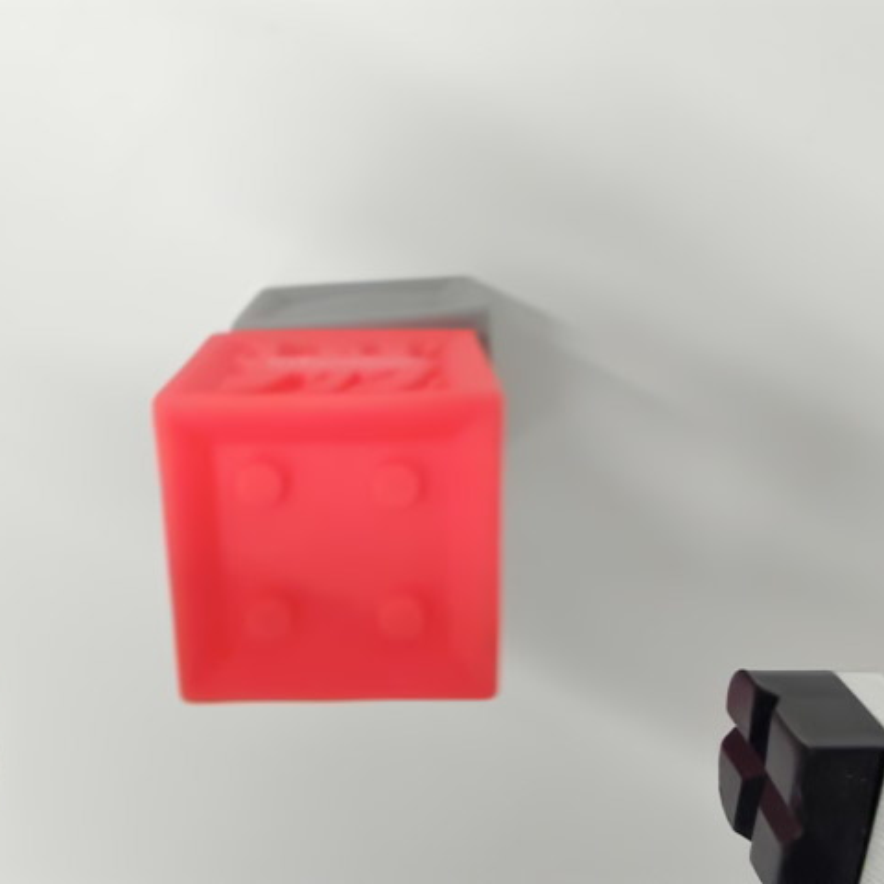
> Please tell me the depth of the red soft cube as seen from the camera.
5.6 inches
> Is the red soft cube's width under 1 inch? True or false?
False
